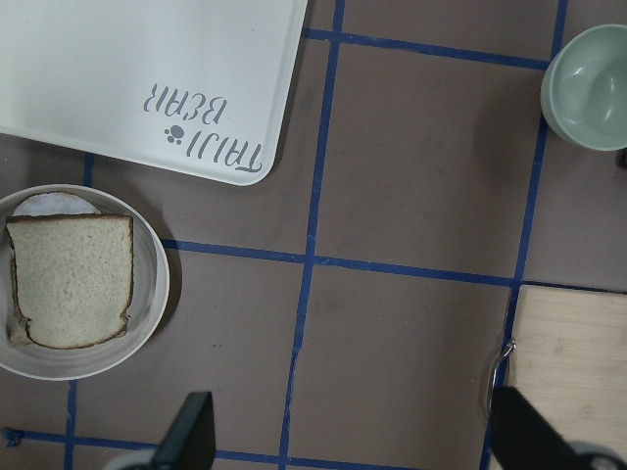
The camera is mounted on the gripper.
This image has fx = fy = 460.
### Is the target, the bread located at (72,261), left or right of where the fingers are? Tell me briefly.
My answer: left.

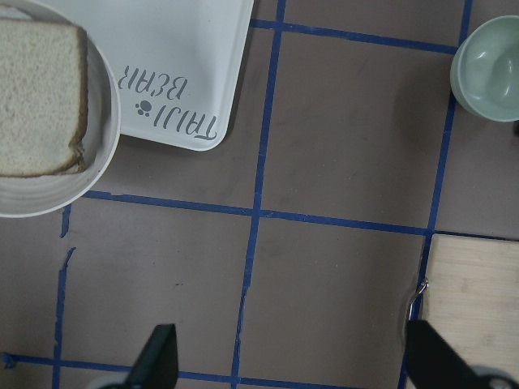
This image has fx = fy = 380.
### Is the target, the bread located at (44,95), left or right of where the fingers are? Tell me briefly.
My answer: left.

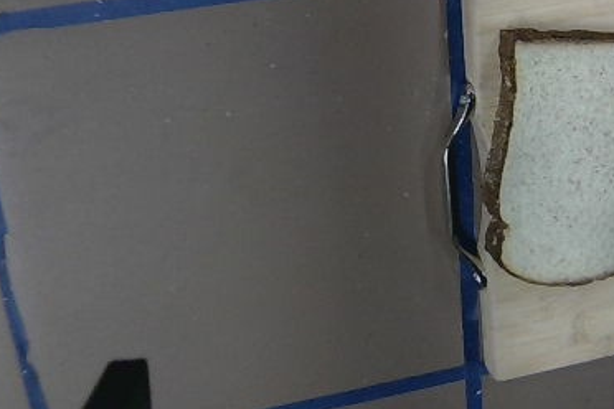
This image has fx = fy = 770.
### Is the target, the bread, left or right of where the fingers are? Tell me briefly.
My answer: right.

